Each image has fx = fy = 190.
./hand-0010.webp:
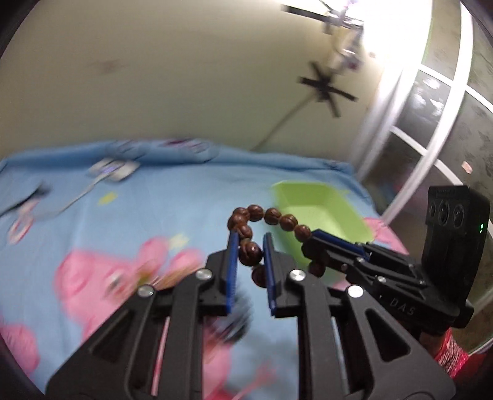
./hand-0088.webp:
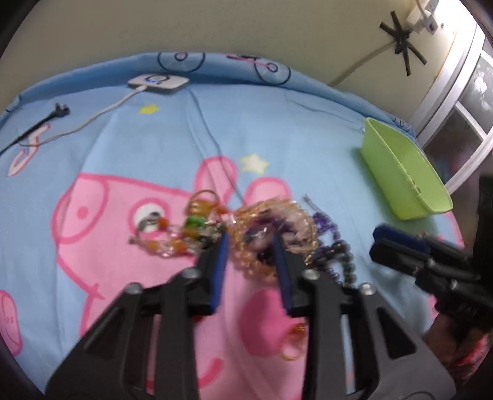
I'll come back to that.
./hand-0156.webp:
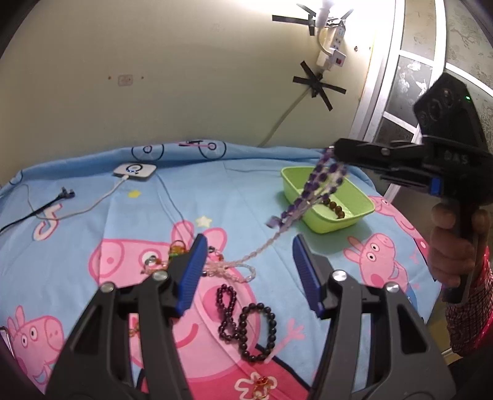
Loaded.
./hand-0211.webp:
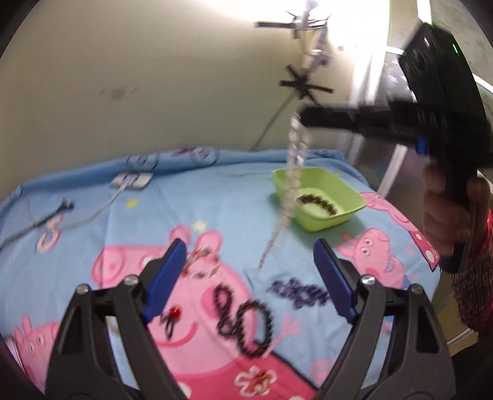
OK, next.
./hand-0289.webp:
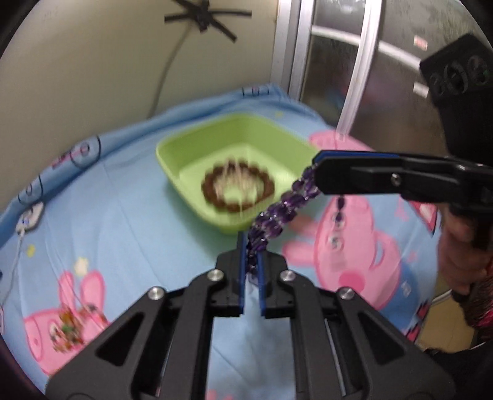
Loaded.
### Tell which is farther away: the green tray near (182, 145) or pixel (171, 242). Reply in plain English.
The green tray near (182, 145), by depth.

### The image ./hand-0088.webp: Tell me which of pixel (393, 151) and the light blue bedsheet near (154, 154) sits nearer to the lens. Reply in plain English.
It's the light blue bedsheet near (154, 154).

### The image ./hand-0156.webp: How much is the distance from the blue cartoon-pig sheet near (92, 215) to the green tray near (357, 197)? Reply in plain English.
approx 53.4 centimetres

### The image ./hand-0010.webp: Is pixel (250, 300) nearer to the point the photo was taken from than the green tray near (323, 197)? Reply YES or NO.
YES

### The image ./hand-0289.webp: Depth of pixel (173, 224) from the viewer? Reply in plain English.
Approximately 20.7 centimetres.

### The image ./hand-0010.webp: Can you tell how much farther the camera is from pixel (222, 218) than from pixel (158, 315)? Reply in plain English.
25.1 centimetres more distance.

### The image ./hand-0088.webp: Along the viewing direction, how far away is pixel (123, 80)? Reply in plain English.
Around 22.1 centimetres.

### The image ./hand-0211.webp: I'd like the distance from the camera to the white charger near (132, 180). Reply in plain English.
I'd say 37.3 centimetres.

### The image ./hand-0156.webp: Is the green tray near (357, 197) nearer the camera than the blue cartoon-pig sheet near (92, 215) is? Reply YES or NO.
NO

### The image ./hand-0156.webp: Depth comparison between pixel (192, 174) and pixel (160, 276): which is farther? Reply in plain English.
Pixel (192, 174), by depth.

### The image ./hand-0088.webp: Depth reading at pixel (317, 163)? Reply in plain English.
Roughly 20.8 centimetres from the viewpoint.

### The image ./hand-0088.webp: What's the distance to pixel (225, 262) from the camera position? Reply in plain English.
Approximately 9.9 centimetres.

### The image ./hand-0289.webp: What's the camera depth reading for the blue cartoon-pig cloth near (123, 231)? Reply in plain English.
Depth: 19.4 centimetres.

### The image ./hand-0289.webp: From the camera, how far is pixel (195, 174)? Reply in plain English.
I'd estimate 26.2 centimetres.

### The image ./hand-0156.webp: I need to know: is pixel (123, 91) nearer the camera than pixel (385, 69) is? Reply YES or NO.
YES

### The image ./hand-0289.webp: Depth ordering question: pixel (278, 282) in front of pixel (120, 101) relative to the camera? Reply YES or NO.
YES

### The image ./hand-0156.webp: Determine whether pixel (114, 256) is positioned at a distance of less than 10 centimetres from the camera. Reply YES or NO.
NO

